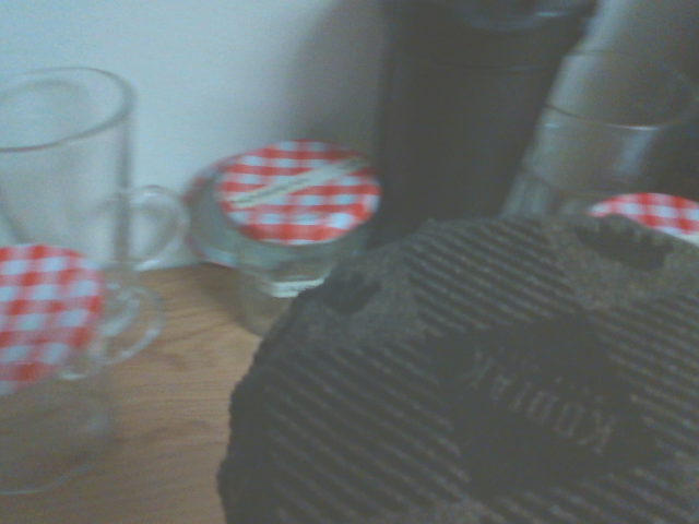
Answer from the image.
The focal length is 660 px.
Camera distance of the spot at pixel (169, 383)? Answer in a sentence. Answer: In this image, the depth of the spot at pixel (169, 383) is roughly 37.9 cm.
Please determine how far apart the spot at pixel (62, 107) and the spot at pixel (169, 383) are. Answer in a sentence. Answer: The straight-line distance between the spot at pixel (62, 107) and the spot at pixel (169, 383) is 16.0 cm.
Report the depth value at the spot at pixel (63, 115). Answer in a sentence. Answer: From where the picture was taken, the spot at pixel (63, 115) is about 34.6 cm away.
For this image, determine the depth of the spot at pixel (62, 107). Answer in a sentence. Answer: Measured from the camera, the spot at pixel (62, 107) is 34.6 cm away.
